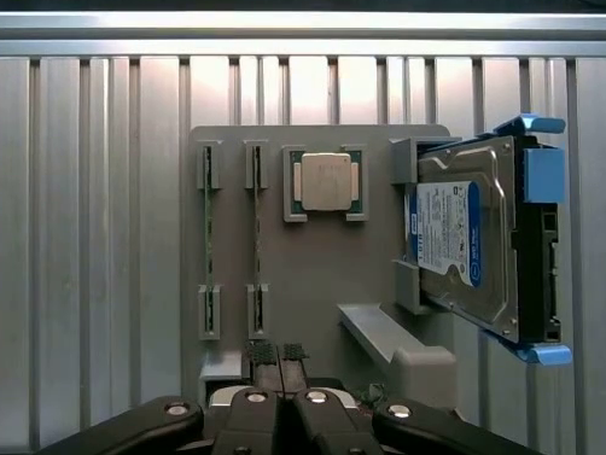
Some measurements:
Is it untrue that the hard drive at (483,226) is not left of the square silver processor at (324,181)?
no
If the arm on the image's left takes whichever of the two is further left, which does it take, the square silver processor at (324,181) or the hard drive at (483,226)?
the square silver processor
